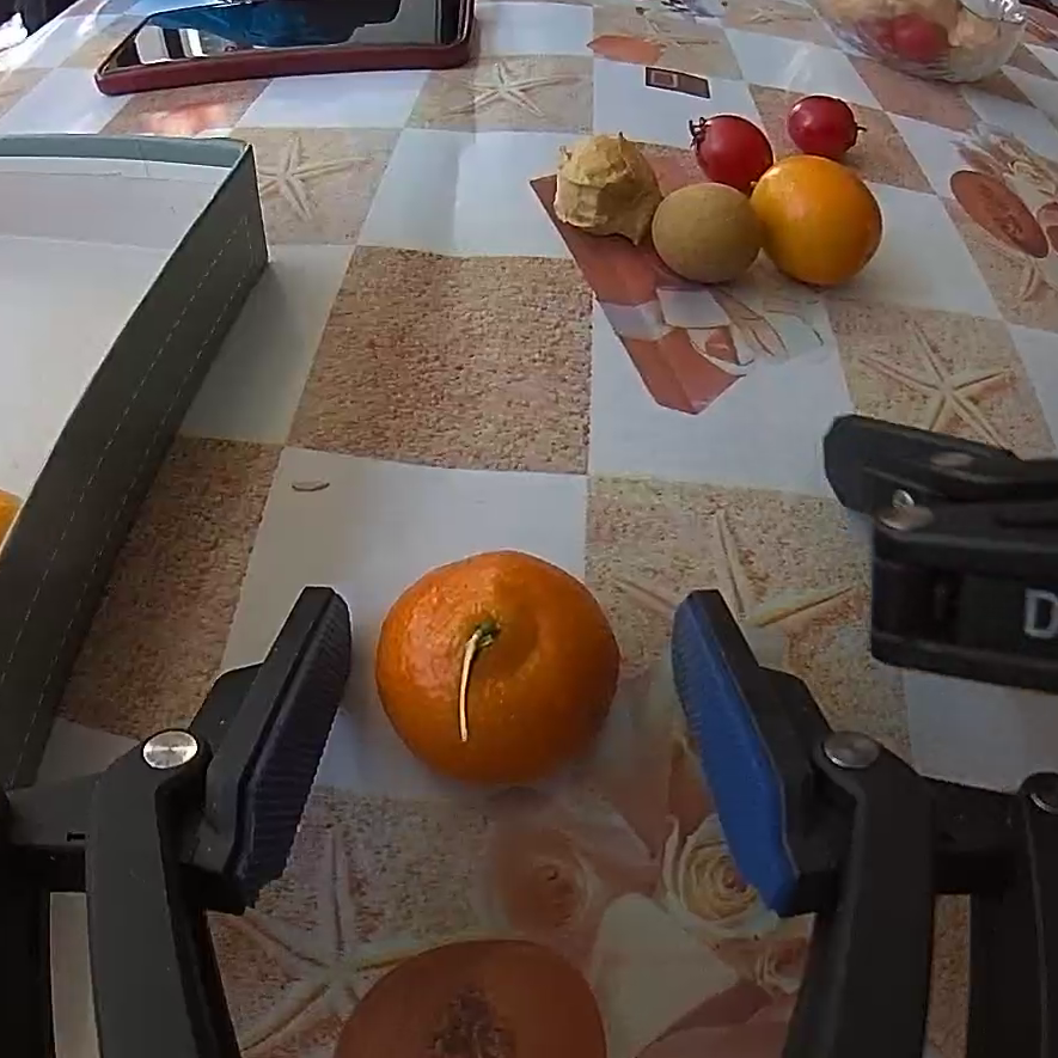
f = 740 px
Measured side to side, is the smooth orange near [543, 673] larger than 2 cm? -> Yes.
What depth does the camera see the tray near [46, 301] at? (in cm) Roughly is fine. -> 17 cm.
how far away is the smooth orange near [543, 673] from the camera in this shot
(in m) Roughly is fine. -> 0.10 m.
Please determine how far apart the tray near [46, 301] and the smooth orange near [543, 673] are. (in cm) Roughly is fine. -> 16 cm.
